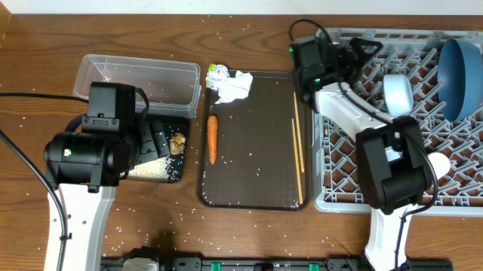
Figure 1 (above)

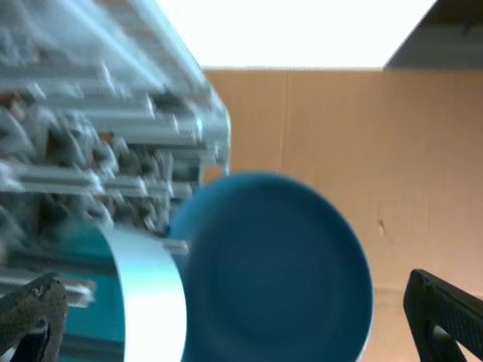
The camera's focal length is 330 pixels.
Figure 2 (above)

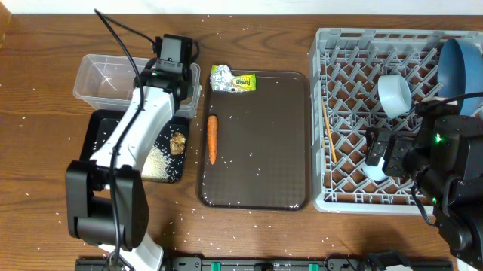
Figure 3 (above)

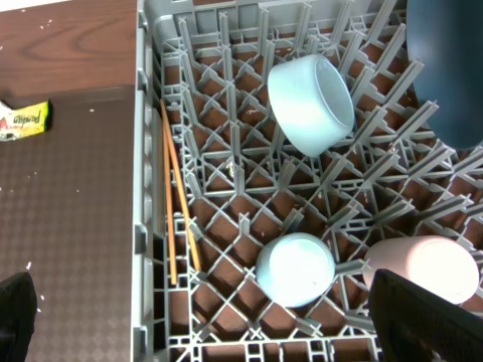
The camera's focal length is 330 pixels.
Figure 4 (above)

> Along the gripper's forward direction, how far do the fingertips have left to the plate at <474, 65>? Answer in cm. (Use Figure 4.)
about 28.5 cm
